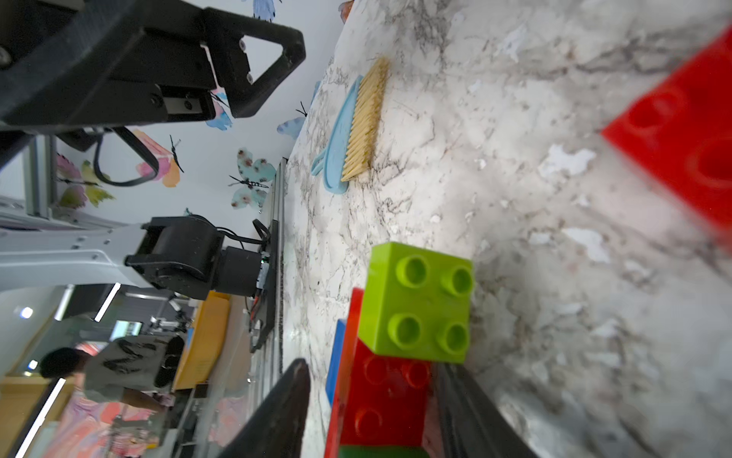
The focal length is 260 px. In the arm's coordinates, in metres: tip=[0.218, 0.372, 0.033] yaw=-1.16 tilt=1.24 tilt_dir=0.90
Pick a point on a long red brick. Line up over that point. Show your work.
Long red brick: pixel (381, 397)
Going straight down, the gripper lands at: (369, 373)
Gap right in the picture: about 0.007 m
Gap up in the picture: about -0.006 m
Picture right, in the arm's axes = (cos(yaw), sin(yaw)) = (cos(-1.16), sin(-1.16)) = (0.399, -0.917)
Picture up, in the arm's axes = (-sin(yaw), cos(yaw)) = (0.917, 0.399)
Move = gap right * picture right + gap up * picture up = 0.007 * (0.399, -0.917) + (-0.006) * (0.917, 0.399) = (-0.003, -0.009) m
Goal = tip + move = (0.218, 0.372) + (-0.003, -0.009) = (0.215, 0.363) m
Distance to move = sqrt((-0.003)^2 + (-0.009)^2) = 0.009 m
Lined up to begin with (within 0.02 m)? 0.009 < 0.02, so yes
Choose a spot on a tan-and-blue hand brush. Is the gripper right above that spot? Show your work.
Tan-and-blue hand brush: pixel (356, 126)
Going straight down, the gripper lands at: (369, 373)
Gap right in the picture: about -0.053 m
Gap up in the picture: about 0.192 m
Picture right, in the arm's axes = (cos(yaw), sin(yaw)) = (cos(-1.16), sin(-1.16)) = (0.399, -0.917)
Picture up, in the arm's axes = (-sin(yaw), cos(yaw)) = (0.917, 0.399)
Move = gap right * picture right + gap up * picture up = -0.053 * (0.399, -0.917) + 0.192 * (0.917, 0.399) = (0.155, 0.125) m
Goal = tip + move = (0.218, 0.372) + (0.155, 0.125) = (0.373, 0.497) m
Distance to move = sqrt(0.155^2 + 0.125^2) = 0.199 m
Lined up (within 0.02 m)? 0.199 >= 0.02, so no
